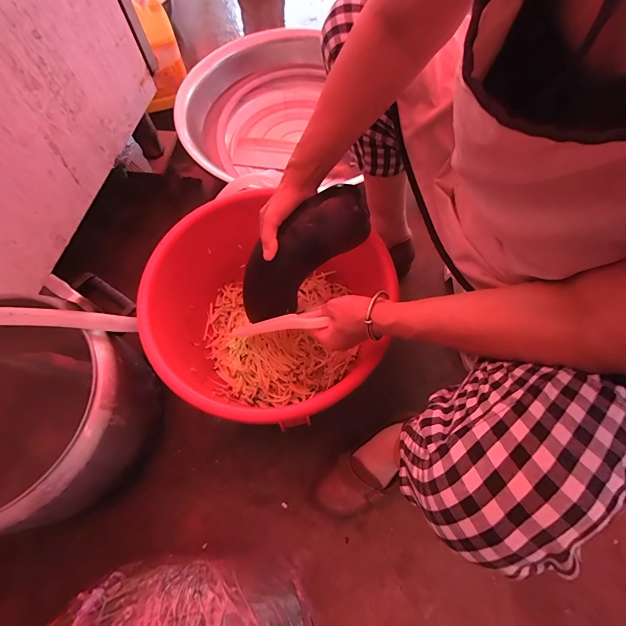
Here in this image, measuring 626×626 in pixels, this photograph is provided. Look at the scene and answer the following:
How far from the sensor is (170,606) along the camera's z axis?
434 mm

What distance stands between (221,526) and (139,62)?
973 millimetres

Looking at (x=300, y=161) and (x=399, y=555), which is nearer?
(x=300, y=161)

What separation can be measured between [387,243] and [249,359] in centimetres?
37.0

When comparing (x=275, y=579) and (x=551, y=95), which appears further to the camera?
(x=275, y=579)

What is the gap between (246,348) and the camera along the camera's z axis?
707 millimetres

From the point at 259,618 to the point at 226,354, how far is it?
43.1 centimetres

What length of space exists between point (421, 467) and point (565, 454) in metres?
0.108

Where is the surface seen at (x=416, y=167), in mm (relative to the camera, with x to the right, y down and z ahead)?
(143, -202, 503)

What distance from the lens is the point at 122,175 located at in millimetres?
957

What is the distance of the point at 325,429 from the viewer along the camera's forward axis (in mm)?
719

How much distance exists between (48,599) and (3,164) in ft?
2.289

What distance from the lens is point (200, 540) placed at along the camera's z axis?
0.630m

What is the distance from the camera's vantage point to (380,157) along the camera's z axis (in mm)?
598

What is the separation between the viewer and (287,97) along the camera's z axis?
998 mm

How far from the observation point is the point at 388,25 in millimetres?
358

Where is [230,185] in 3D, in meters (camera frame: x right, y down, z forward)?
(-0.165, -0.255, 0.724)

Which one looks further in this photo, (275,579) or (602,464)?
(275,579)

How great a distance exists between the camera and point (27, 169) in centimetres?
60.1

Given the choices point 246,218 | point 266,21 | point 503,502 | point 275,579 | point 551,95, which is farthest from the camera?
point 266,21

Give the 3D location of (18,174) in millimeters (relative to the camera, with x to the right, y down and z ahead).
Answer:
(-479, -225, 588)

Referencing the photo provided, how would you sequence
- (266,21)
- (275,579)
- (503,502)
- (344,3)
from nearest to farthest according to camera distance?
(503,502)
(344,3)
(275,579)
(266,21)

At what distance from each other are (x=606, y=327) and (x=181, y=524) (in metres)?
0.686
